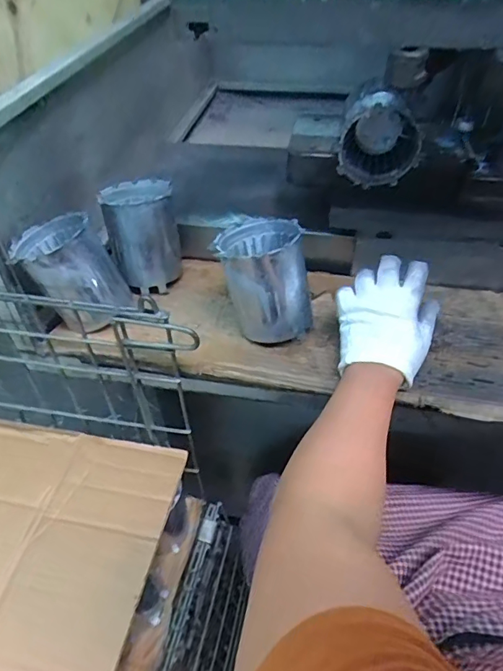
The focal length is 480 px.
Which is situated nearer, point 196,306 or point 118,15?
point 196,306

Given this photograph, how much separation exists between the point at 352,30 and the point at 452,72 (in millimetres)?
98

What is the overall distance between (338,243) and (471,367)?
0.228 metres

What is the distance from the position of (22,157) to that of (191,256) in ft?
0.788

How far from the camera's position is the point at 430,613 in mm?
428

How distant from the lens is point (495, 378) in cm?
50.6

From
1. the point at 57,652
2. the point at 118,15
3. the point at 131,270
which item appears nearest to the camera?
the point at 57,652

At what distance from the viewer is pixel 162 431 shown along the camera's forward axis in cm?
62.3

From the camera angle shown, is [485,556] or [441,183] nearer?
[485,556]

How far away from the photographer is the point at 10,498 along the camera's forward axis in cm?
58.3

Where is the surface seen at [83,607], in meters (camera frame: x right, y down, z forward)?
(-0.177, 0.287, 0.504)

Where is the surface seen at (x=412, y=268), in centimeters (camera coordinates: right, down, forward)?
(17.5, -7.3, 51.8)

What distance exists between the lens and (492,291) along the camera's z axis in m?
0.602

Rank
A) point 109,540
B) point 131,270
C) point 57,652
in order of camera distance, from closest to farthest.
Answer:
point 57,652, point 109,540, point 131,270

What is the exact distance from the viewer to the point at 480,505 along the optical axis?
1.982 feet

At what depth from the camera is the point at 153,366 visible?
0.540 m

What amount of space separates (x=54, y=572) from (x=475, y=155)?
0.682 metres

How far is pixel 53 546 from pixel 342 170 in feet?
1.822

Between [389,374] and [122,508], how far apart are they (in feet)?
1.156

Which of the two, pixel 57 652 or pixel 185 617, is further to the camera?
pixel 185 617

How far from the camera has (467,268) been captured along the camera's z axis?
0.591 meters

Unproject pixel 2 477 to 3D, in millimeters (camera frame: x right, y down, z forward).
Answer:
(-313, 178, 602)

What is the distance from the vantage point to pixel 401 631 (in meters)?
0.194
